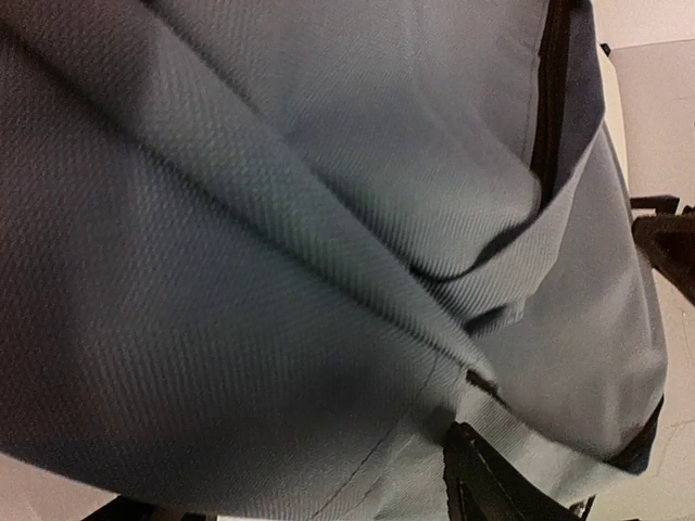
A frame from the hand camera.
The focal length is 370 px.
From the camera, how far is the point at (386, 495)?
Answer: 9.2 cm
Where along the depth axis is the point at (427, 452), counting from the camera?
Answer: 9.5 cm
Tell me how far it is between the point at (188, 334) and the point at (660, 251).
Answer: 27.5 cm
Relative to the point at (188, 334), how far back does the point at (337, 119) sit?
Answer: 2.4 cm
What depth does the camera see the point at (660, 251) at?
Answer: 18.4 cm
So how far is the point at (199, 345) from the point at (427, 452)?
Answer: 7.3 cm
